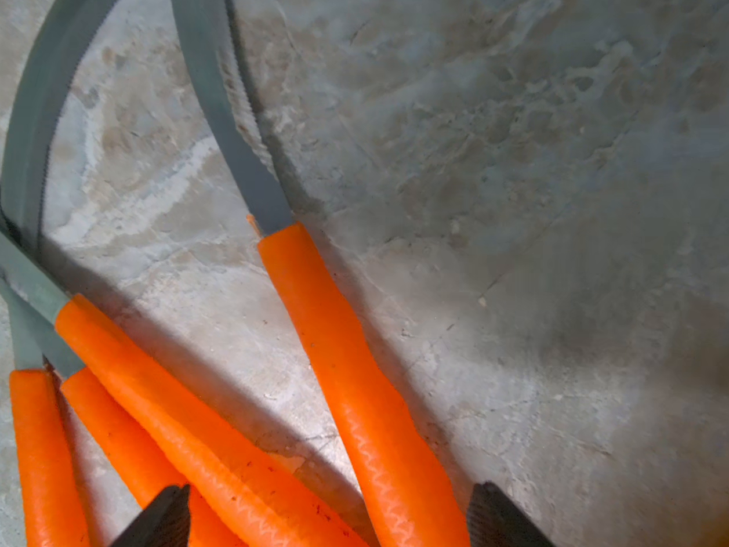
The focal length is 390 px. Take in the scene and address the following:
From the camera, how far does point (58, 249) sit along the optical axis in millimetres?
128

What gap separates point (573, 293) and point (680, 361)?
1.41 inches

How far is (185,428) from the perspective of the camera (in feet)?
0.400

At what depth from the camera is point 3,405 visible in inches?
5.51

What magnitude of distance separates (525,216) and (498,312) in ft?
0.091

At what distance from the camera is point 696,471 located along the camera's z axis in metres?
0.130

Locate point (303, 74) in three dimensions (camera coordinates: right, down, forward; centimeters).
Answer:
(-1.9, -5.5, 11.6)

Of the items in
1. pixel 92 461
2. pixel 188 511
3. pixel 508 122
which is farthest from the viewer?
pixel 92 461

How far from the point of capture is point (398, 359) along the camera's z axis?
0.423 ft

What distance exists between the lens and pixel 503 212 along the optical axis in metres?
0.120

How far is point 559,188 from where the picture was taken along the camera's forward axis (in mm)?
119

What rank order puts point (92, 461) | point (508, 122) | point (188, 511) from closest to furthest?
point (188, 511) < point (508, 122) < point (92, 461)

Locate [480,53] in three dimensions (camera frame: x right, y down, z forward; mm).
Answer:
(31, -57, 114)

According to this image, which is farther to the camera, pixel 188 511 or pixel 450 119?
pixel 450 119

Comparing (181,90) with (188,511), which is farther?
(181,90)

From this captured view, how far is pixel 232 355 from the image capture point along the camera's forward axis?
0.432ft

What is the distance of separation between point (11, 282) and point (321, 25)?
0.430 ft

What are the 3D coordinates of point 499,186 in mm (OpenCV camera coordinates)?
(38, -23, 119)

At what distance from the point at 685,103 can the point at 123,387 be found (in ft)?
0.595

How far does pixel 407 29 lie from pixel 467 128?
0.031 metres

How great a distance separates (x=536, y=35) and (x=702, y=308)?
86 millimetres

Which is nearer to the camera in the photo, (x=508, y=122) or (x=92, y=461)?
(x=508, y=122)

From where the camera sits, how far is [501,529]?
0.079 meters
